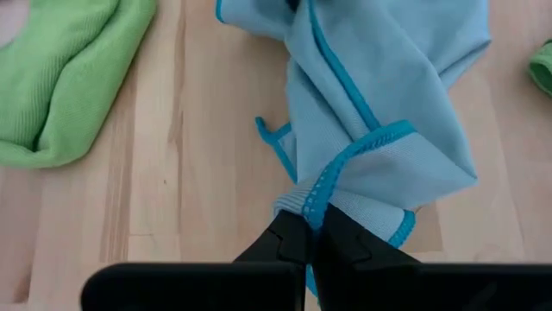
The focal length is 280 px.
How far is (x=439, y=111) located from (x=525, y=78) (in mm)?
84

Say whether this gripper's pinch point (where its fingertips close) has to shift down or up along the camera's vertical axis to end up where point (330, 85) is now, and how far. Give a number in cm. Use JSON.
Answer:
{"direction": "up", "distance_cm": 6.1}

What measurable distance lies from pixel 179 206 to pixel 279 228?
17.1 centimetres

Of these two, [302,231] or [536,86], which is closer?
[302,231]

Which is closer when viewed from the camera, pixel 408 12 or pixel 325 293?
pixel 325 293

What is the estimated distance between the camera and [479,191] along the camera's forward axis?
0.18m

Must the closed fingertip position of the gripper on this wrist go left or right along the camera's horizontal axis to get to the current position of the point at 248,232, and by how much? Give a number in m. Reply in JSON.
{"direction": "left", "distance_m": 0.032}

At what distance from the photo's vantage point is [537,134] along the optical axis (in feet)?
0.60

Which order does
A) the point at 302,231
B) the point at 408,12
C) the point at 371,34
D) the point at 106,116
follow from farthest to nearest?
the point at 106,116, the point at 408,12, the point at 371,34, the point at 302,231

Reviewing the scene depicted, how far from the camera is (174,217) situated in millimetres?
224

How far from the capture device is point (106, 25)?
260 mm

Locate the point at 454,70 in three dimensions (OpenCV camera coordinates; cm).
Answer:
(12.2, -6.0, 19.2)

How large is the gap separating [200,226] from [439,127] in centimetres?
18.0

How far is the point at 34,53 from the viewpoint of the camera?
243mm

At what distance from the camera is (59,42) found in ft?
0.80

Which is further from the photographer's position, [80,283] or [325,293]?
[80,283]

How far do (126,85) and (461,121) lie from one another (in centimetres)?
27.8

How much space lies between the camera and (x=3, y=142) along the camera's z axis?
0.23 m

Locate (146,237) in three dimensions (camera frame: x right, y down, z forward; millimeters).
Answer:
(-106, 65, 225)

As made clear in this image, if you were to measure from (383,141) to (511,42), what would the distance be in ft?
0.50

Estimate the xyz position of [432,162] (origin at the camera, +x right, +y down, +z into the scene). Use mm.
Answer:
(79, 3, 142)

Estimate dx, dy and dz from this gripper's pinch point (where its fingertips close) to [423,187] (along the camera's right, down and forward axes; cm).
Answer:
(6.6, -0.3, 3.5)

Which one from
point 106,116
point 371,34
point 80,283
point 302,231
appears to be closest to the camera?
point 302,231

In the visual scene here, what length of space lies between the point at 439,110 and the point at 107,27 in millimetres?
286

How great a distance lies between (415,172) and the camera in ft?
0.46

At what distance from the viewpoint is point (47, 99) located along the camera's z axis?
0.784ft

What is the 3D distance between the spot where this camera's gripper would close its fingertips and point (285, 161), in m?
0.10
